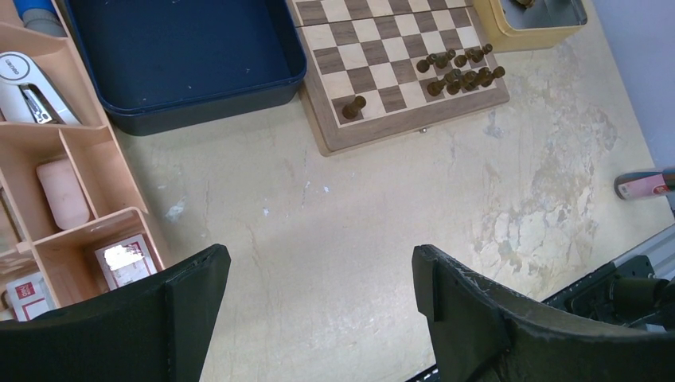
Query: Advance the TCP 0.07 metres along its approach direction: would it remain short of the stapler?
Result: Yep.
Query: How far am I from the dark blue tray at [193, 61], measured at the fingertips? I need it in metres. Round it.
Result: 0.30 metres.
Query: How far to the side of the end effector does the stapler lie? I need it in metres. Round it.
Result: Left 0.23 metres.
